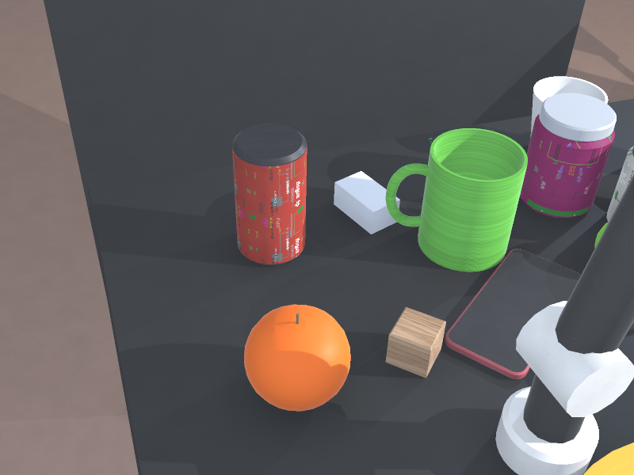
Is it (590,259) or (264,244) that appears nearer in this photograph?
(590,259)

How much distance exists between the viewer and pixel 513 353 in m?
0.64

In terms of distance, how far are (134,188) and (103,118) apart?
0.33 metres

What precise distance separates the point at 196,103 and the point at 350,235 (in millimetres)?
473

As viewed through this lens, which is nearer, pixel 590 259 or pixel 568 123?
pixel 590 259

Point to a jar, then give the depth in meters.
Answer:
(567, 154), 0.741 meters

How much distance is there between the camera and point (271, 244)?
70.7 centimetres

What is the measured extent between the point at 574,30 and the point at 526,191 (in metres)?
0.61

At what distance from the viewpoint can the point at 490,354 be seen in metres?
0.64

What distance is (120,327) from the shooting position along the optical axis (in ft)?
2.18

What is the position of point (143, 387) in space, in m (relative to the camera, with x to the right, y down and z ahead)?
(-0.140, 0.120, 0.614)

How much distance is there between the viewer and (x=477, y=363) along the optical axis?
2.104 feet

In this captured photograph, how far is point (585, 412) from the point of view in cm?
50.4

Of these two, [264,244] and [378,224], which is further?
[378,224]

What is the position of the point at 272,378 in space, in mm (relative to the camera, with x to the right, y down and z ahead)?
(-33, 103, 557)

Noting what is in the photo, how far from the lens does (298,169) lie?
66.8 cm

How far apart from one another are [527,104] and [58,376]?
1.08 meters

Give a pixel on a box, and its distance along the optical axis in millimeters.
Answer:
(364, 202), 760 millimeters

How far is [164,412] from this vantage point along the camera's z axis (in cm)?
59.5
